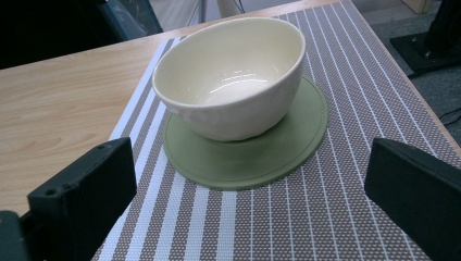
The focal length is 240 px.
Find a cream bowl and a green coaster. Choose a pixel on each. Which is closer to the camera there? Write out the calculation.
Cream bowl: at (232, 76), depth ≈ 25.2 cm
Green coaster: at (247, 152), depth ≈ 19.9 cm
Depths: 19.9 < 25.2
Closer: green coaster
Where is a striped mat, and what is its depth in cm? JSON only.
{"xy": [327, 218], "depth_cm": 15.3}
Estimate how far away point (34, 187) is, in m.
0.243
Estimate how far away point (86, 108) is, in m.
0.322
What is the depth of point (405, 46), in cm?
123.2
